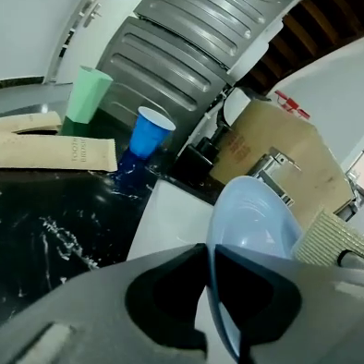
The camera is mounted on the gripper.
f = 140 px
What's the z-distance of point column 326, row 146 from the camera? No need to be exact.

around 27 cm

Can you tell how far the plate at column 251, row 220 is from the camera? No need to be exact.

around 15 cm

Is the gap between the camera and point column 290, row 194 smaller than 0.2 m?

no

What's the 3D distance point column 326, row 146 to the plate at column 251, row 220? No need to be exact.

around 39 cm

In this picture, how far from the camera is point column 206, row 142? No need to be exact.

around 26 cm

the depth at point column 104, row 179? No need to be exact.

around 18 cm

